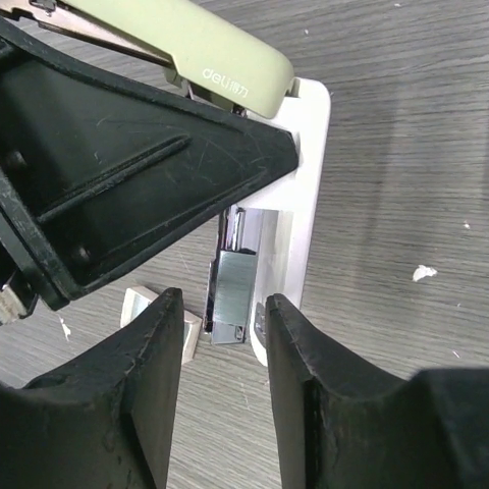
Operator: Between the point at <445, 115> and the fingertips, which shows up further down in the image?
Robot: The fingertips
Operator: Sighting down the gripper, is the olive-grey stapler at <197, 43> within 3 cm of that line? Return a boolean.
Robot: False
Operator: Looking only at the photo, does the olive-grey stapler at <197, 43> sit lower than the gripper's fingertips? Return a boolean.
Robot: False
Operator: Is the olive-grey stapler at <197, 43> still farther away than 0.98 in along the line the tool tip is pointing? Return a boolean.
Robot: True
